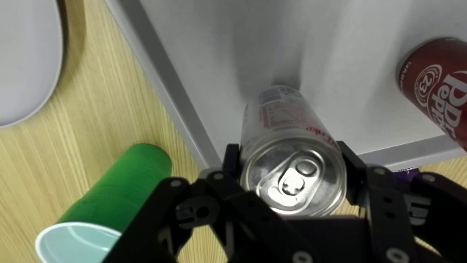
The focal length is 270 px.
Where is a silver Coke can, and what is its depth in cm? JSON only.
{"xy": [286, 113], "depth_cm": 15.7}
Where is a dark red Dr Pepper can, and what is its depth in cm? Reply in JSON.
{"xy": [437, 87], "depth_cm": 18.3}
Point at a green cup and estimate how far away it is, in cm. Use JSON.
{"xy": [120, 186], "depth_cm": 22.8}
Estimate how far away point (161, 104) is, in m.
0.267
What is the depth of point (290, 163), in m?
0.137
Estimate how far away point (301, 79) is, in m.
0.242
